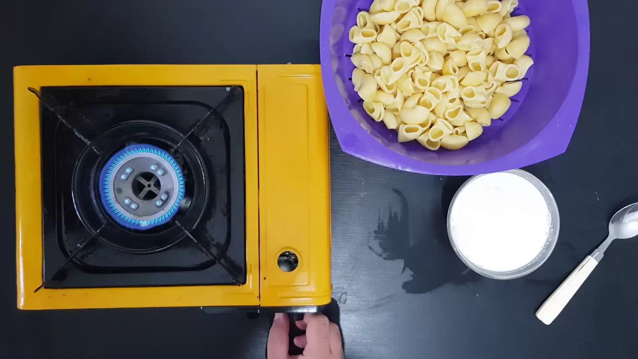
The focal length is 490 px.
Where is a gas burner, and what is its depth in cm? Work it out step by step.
Position in the image: (134, 189)
Edges: (73, 190), (210, 184)
Apparent size = sqrt((210 - 73)**2 + (190 - 184)**2) = 137 px
True size ~ 14.9 cm
Depth = focal length * true size / apparent size = 490 * 14.9 / 137 = 53.3 cm
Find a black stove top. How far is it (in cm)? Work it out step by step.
Position in the image: (197, 213)
Edges: (42, 180), (243, 194)
Apparent size = sqrt((243 - 42)**2 + (194 - 180)**2) = 201 px
True size ~ 21.9 cm
Depth = focal length * true size / apparent size = 490 * 21.9 / 201 = 53.4 cm
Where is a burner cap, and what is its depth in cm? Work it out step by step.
Position in the image: (142, 186)
Edges: (115, 219), (168, 152)
Apparent size = sqrt((168 - 115)**2 + (219 - 152)**2) = 85 px
True size ~ 9.1 cm
Depth = focal length * true size / apparent size = 490 * 9.1 / 85 = 52.5 cm
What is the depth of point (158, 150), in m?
0.528
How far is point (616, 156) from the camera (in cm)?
67.9
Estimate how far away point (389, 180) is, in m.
0.672
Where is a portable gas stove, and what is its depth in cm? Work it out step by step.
Position in the image: (172, 185)
Edges: (16, 182), (328, 190)
Apparent size = sqrt((328 - 16)**2 + (190 - 182)**2) = 312 px
True size ~ 33.9 cm
Depth = focal length * true size / apparent size = 490 * 33.9 / 312 = 53.2 cm
